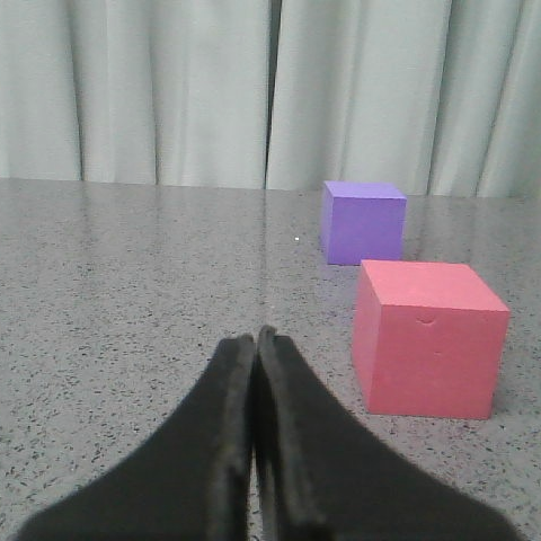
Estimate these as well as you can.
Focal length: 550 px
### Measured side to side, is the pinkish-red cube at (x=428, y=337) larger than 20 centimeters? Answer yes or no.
No.

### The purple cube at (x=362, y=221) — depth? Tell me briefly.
I'd estimate 45.8 centimeters.

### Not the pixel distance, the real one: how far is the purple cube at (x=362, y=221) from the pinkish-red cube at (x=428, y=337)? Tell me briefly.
roughly 20.7 centimeters

